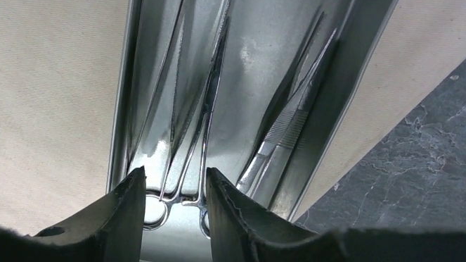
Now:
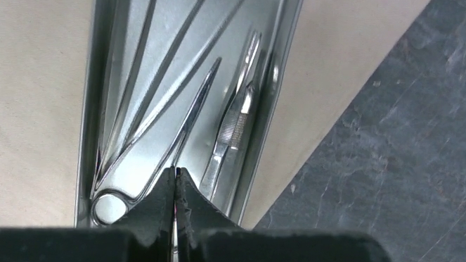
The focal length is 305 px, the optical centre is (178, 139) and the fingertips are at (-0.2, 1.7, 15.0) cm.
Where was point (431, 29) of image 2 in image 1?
out of view
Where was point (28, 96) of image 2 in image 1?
[43, 83]
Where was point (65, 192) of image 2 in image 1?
[88, 187]
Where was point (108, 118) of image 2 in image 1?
[139, 110]
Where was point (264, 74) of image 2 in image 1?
[327, 65]
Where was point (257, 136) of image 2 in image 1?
[309, 134]
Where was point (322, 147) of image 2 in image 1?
[377, 146]
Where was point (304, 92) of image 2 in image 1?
[371, 87]
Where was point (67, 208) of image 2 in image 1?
[90, 202]
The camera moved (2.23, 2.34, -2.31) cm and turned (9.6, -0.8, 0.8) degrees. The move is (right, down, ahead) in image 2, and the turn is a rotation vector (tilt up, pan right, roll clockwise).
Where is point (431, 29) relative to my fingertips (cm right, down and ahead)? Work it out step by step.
Same point in image 1: out of view, so can't triangulate
Depth ~ 15.6 cm
Right of the camera ~ 13.1 cm
Down from the camera ~ -5.6 cm
Offset = (right, down, depth) - fingertips = (13.1, -5.6, 15.6) - (-0.2, 1.7, 15.0) = (13.3, -7.3, 0.6) cm
Between the fingers? no
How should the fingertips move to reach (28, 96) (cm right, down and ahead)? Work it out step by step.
Same point in image 1: (43, 83)
Lens distortion: small
Corrected for the turn = (43, 83) rotated by (-9.6, 0.8, -0.8) degrees = (50, 137)
Parallax in y = 137 - 96 = 41 px
Pixels from centre = 137 - 139 = -2 px
Depth = (focal length * move down - pixels from centre * move ahead) / parallax = (305 * 2.34 - (-2) * (-2.31)) / 41 = (713.7 - 4.62) / 41 = 709.08 / 41 = 17.3 cm
Right of the camera = (x - centre x) * depth / focal length = (28 - 178) * 17.3 / 305 = -8.5 cm
Down from the camera = (y - centre y) * depth / focal length = (96 - 139) * 17.3 / 305 = -2.4 cm
Offset = (right, down, depth) - fingertips = (-8.5, -2.4, 17.3) - (-0.2, 1.7, 15.0) = (-8.3, -4.1, 2.3) cm
Between the fingers? no
